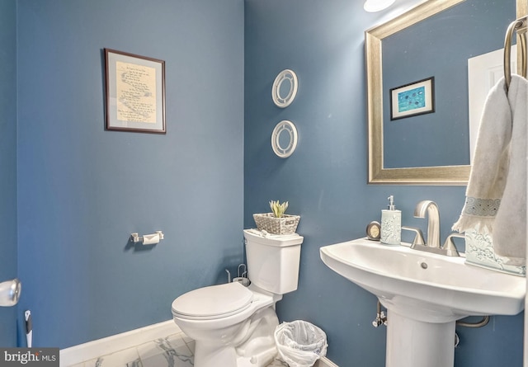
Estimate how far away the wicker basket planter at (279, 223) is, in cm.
160.7
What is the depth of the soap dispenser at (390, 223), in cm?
109.4
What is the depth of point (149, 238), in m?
1.75
